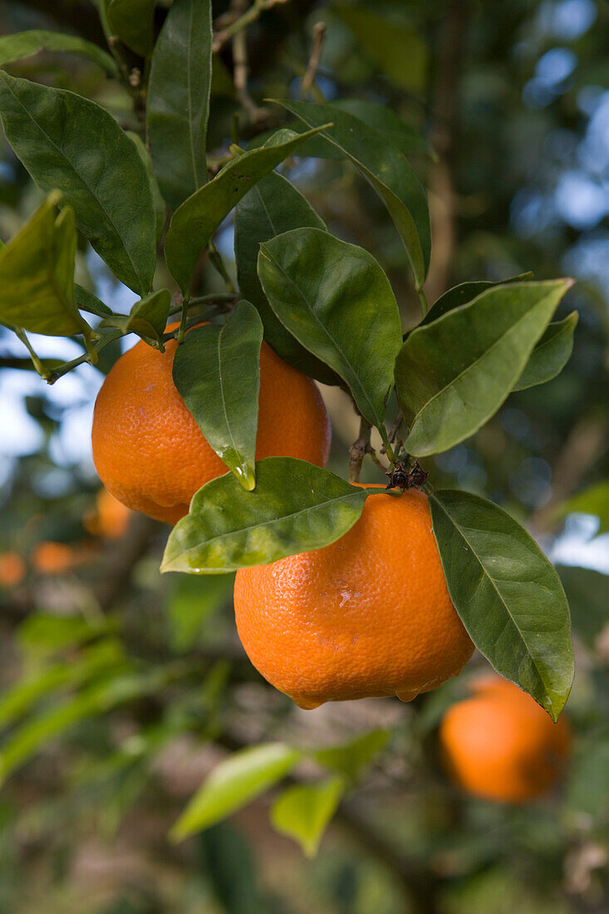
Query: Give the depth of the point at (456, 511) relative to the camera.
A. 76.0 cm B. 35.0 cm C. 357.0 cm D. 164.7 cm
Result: B
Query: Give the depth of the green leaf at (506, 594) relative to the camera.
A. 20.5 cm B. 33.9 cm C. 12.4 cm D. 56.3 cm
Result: B
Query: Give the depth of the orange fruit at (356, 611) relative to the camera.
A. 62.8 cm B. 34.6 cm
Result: B
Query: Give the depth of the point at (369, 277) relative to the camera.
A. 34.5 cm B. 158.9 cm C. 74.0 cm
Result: A
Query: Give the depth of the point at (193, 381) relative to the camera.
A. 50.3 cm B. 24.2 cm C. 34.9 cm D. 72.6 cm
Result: C
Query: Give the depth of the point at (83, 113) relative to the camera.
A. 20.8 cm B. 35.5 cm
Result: B
